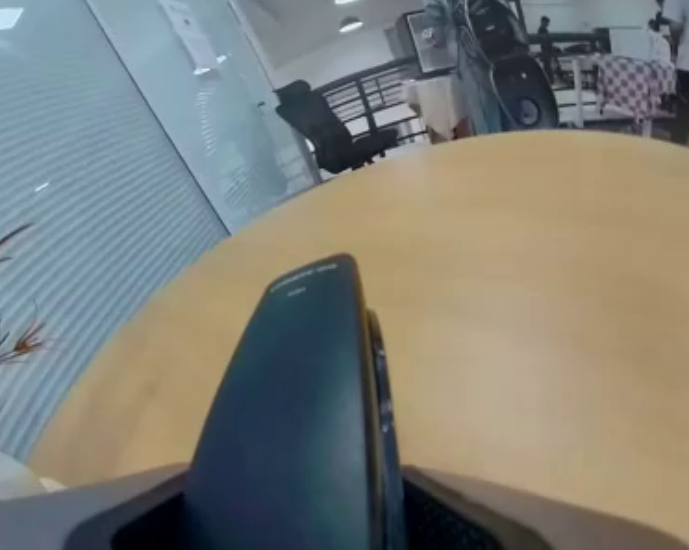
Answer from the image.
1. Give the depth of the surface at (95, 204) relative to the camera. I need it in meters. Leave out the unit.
0.506
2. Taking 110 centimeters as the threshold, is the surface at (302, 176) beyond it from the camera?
Yes
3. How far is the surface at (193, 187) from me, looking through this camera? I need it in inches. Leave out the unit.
35.0
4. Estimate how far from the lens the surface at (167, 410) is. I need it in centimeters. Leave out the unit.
17.2
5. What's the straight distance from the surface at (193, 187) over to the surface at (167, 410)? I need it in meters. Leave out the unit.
0.913
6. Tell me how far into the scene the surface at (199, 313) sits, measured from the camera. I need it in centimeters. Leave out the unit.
27.7
